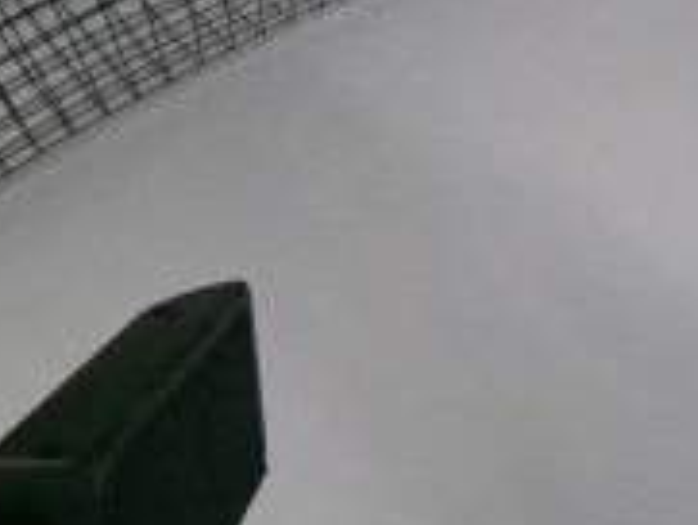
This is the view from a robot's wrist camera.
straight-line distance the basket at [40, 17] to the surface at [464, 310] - 209 mm
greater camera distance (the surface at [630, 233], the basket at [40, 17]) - The basket at [40, 17]
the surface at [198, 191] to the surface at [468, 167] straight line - 97 mm
